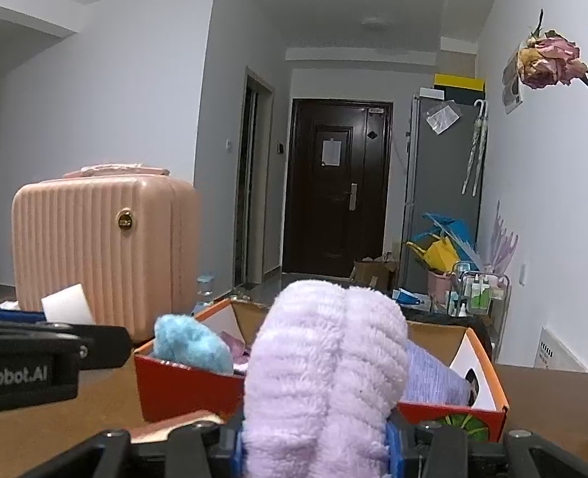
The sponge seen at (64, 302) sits 0.16m from the camera.
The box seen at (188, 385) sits 0.33m from the camera.
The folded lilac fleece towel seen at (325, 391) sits 0.11m from the camera.
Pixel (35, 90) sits 3.10m from the camera.
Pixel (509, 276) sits 1.85m from the camera.
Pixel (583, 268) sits 1.04m from the camera.
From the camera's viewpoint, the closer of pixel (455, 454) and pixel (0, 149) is pixel (455, 454).
